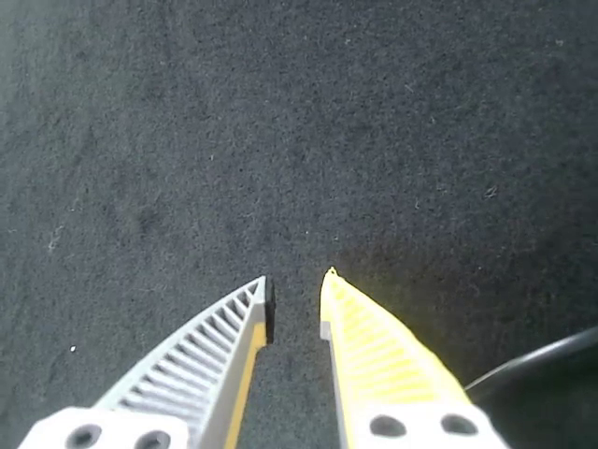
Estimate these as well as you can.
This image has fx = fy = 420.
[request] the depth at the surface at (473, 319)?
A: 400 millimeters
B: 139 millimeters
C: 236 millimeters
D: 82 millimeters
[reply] B
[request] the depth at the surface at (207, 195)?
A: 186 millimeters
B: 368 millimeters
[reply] A
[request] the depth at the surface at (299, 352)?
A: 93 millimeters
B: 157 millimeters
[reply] B
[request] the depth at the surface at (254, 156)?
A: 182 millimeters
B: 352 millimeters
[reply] A
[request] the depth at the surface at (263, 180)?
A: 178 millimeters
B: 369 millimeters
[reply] A
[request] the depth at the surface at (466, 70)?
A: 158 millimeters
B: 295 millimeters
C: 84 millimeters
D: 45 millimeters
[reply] A
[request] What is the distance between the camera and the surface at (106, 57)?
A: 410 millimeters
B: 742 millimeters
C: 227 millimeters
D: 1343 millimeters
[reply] C
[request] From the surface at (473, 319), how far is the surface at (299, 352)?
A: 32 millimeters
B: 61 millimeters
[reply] B
